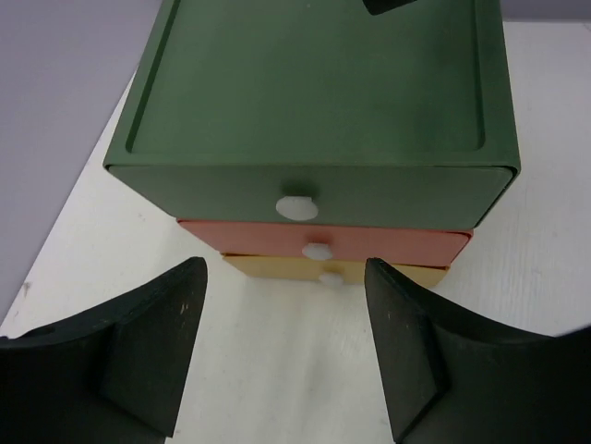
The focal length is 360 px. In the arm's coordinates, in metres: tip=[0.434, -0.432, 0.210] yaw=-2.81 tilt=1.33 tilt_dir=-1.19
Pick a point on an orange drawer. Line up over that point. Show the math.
Orange drawer: pixel (388, 243)
Going straight down, the gripper lands at: (339, 337)
Gap right in the picture ≈ 0.047 m
Gap up in the picture ≈ 0.038 m
Picture right, in the arm's axes = (cos(yaw), sin(yaw)) = (cos(-2.81), sin(-2.81)) = (-0.946, -0.326)
Picture up, in the arm's axes = (-sin(yaw), cos(yaw)) = (0.326, -0.946)
Move = gap right × picture right + gap up × picture up = 0.047 × (-0.946, -0.326) + 0.038 × (0.326, -0.946) = (-0.032, -0.051) m
Target = tip + move = (0.434, -0.432) + (-0.032, -0.051) = (0.402, -0.483) m
Length of the move = √((-0.032)² + (-0.051)²) = 0.060 m
Lined up already (within 0.02 m)? 0.060 ≥ 0.02, so no
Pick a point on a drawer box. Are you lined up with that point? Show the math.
Drawer box: pixel (313, 83)
Going straight down, the gripper lands at: (339, 337)
Gap right in the picture ≈ 0.017 m, ignoring height (the point only appears left of the landing spot because of the viewpoint)
Gap up in the picture ≈ 0.083 m
Picture right, in the arm's axes = (cos(yaw), sin(yaw)) = (cos(-2.81), sin(-2.81)) = (-0.946, -0.326)
Picture up, in the arm's axes = (-sin(yaw), cos(yaw)) = (0.326, -0.946)
Move = gap right × picture right + gap up × picture up = 0.017 × (-0.946, -0.326) + 0.083 × (0.326, -0.946) = (0.011, -0.084) m
Target = tip + move = (0.434, -0.432) + (0.011, -0.084) = (0.445, -0.516) m
Length of the move = √(0.011² + (-0.084)²) = 0.085 m
Lined up (within 0.02 m)? 0.085 ≥ 0.02, so no
